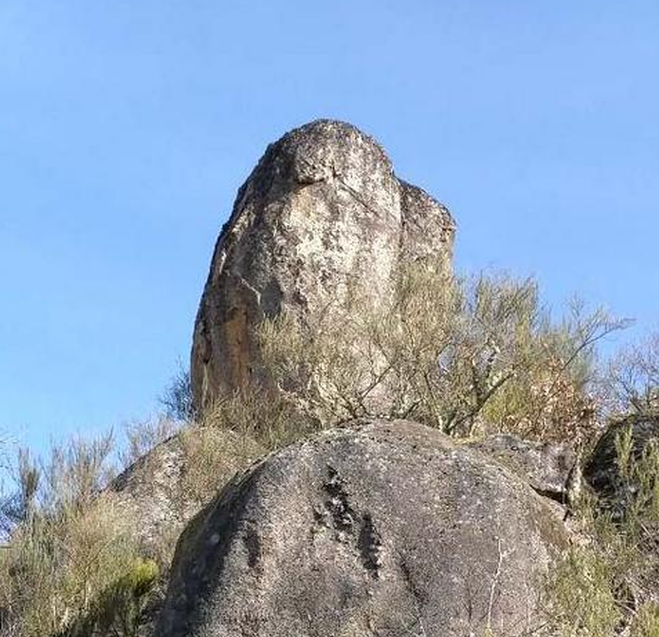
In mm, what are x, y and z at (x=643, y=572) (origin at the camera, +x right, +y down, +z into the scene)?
(1530, 1239, 6794)

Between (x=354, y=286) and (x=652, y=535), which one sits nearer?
(x=652, y=535)

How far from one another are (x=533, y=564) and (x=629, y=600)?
0.94m

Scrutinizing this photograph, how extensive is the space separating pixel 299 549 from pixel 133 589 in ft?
12.6

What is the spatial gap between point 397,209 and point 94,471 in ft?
17.9

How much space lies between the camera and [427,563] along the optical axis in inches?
300

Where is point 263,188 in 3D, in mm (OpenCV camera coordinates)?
(-855, -1674, 18255)

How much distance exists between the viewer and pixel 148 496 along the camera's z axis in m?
14.9

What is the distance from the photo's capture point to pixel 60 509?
548 inches

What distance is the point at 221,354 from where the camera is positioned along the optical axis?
692 inches

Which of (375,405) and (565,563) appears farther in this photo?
(375,405)

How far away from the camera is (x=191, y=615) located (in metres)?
7.79

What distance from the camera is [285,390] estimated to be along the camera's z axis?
50.3ft

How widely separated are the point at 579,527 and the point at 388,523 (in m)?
1.36

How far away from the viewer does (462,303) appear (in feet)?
48.5

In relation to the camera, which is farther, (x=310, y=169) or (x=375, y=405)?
(x=310, y=169)

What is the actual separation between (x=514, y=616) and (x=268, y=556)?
54.9 inches

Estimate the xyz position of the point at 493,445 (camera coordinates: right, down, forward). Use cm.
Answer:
(123, 95, 1047)

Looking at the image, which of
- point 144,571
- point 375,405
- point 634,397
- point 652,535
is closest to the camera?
point 652,535

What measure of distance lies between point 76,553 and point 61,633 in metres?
1.22

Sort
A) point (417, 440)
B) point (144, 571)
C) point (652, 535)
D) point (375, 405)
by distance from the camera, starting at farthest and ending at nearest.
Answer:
point (375, 405) > point (144, 571) > point (417, 440) > point (652, 535)

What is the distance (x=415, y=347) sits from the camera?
553 inches

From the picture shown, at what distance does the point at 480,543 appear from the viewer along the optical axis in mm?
7670
